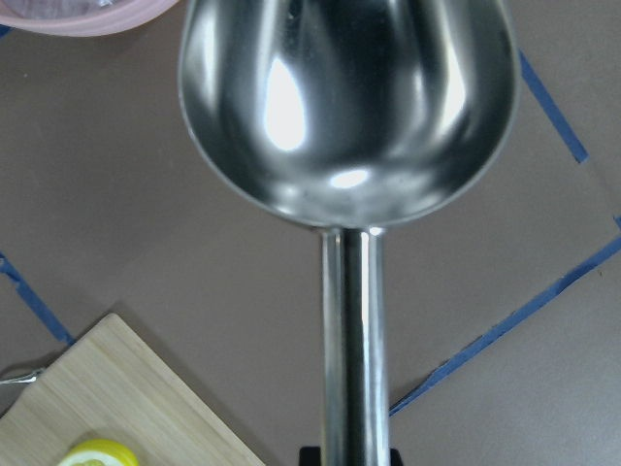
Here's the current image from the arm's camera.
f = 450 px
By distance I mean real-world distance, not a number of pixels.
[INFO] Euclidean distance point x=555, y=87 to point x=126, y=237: 0.339 metres.
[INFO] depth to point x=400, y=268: 0.344 metres.
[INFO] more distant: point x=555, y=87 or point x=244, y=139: Point x=555, y=87.
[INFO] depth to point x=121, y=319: 0.330 metres.
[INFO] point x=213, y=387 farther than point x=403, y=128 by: 0.207 metres.
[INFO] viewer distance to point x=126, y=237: 0.329 metres.
